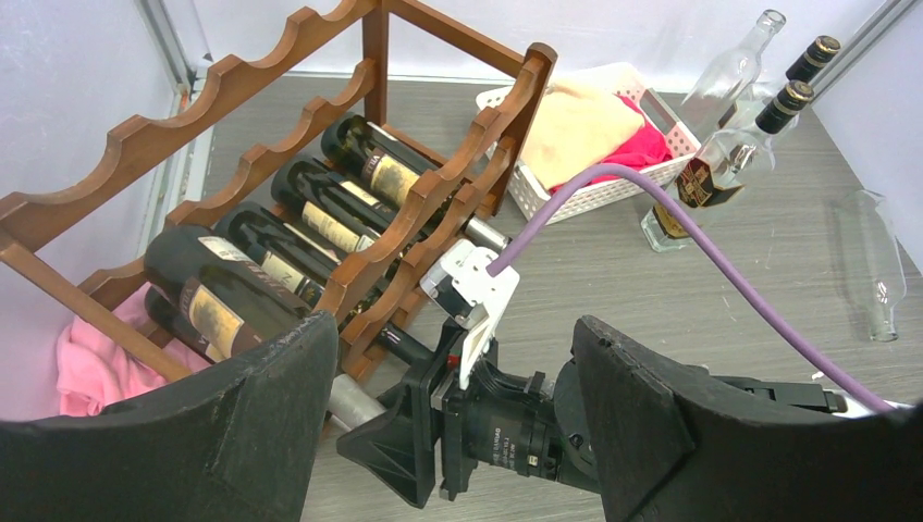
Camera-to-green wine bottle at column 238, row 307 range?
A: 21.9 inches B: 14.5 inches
B
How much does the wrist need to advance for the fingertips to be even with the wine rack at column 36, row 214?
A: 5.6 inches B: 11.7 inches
A
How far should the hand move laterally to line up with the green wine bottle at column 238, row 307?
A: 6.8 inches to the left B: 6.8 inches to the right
A
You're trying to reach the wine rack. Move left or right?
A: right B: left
B
